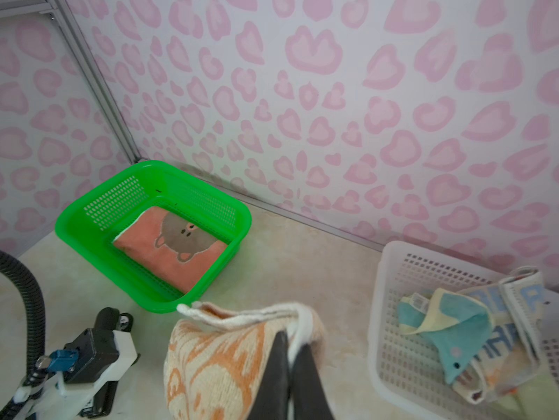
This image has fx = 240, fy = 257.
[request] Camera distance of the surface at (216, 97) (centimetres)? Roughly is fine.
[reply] ~54 cm
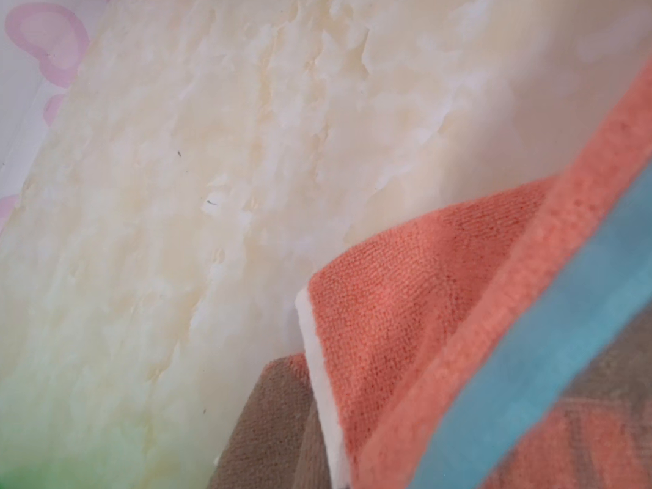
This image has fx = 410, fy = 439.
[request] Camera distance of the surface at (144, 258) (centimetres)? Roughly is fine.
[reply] ~24 cm
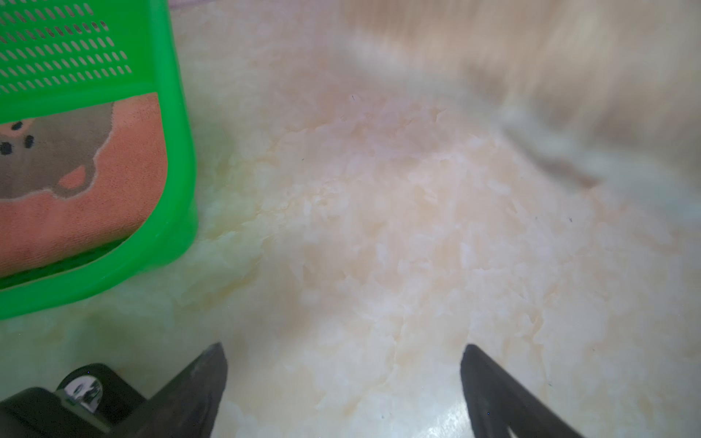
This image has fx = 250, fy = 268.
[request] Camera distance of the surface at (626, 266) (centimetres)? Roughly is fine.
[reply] ~25 cm
